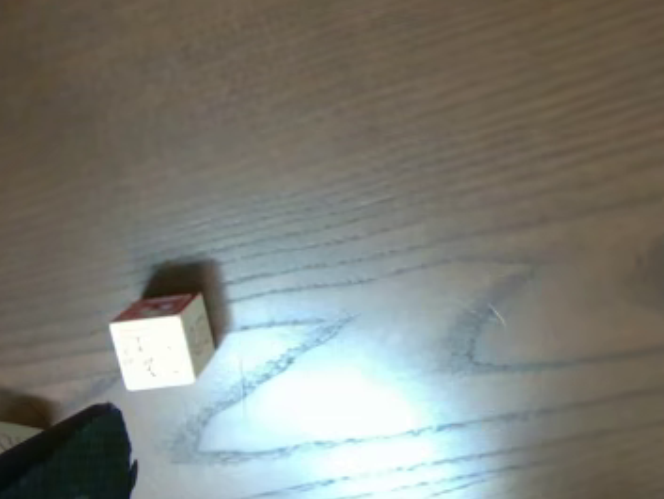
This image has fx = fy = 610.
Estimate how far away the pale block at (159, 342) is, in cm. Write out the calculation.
True size ≈ 3.9 cm
Edge pixels: (114, 349), (211, 335)
Size in pixels = sqrt((211 - 114)^2 + (349 - 335)^2) = 98 px
Depth = focal length * true size / size in pixels = 610 * 3.9 / 98 = 24.3 cm
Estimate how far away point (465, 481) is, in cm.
29.3
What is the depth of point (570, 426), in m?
0.287
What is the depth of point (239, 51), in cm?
25.1
